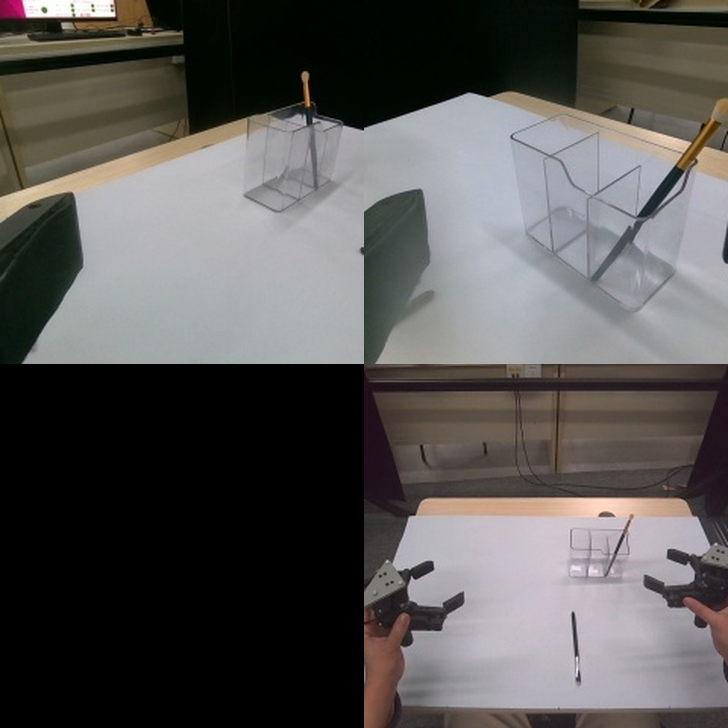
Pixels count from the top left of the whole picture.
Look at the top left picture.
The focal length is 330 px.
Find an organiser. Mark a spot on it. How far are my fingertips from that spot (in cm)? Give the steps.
Where the fingertips would meet: pixel (236, 204), depth ~ 11.4 cm
Organiser: pixel (293, 155), depth ~ 36.0 cm
Ahead = object depth - fingertip depth = 36.0 - 11.4 = 24.6 cm
Right of the fingertips ~ 8.3 cm
Down from the fingertips ~ -3.7 cm
Straight-line distance = sqrt(ahead**2 + right**2 + down**2) = sqrt(24.6**2 + 8.3**2 + (-3.7)**2) = 26.2 cm
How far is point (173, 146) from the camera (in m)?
0.620
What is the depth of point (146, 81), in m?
1.755
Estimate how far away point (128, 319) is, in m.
0.255
